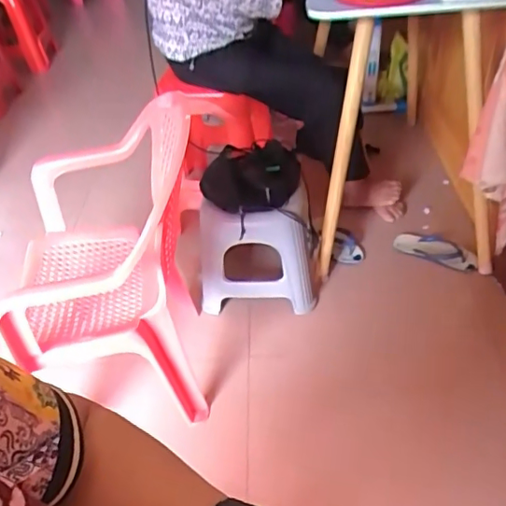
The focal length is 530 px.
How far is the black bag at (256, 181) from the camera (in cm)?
130.8
